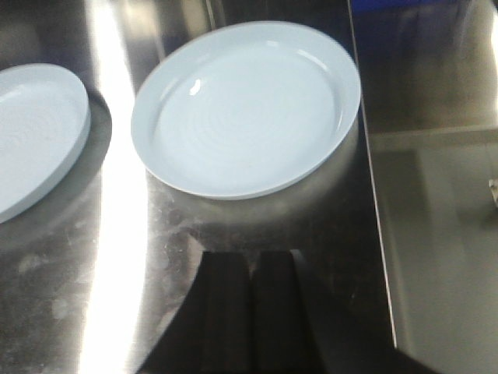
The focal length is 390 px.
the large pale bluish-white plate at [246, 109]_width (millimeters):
179
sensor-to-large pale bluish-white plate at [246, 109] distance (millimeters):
321
